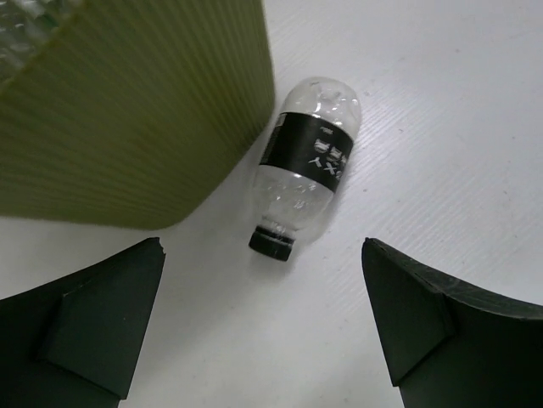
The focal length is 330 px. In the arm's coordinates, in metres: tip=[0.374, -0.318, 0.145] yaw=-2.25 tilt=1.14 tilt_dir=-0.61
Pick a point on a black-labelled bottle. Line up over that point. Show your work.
Black-labelled bottle: pixel (305, 170)
Going straight down, the gripper lands at: (290, 265)
Offset right in the picture: about 0.018 m
Offset up in the picture: about 0.058 m
Picture right, in the arm's axes = (cos(yaw), sin(yaw)) = (cos(-2.25), sin(-2.25)) = (-0.628, -0.778)
Picture up, in the arm's axes = (-sin(yaw), cos(yaw)) = (0.778, -0.628)
Move = offset right * picture right + offset up * picture up = 0.018 * (-0.628, -0.778) + 0.058 * (0.778, -0.628) = (0.034, -0.050) m
Target = tip + move = (0.374, -0.318) + (0.034, -0.050) = (0.408, -0.368) m
Distance to move = sqrt(0.034^2 + (-0.050)^2) = 0.060 m
Already lined up (within 0.02 m)? 0.060 >= 0.02, so no
